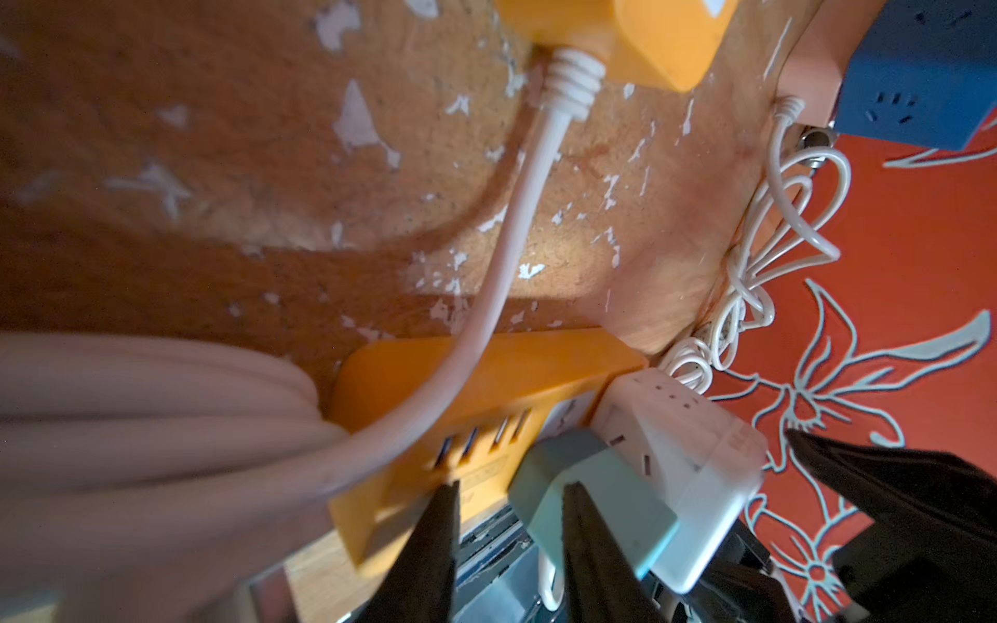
- How far is the white adapter block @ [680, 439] laterally from where the fingertips are (centimeters)? Leave out the unit. Use signs: + is right.
= +6.5
- Quick check: fingertips to the white adapter block, along the approach axis, how far (centimeters)? Leave out the unit.
= 3.1
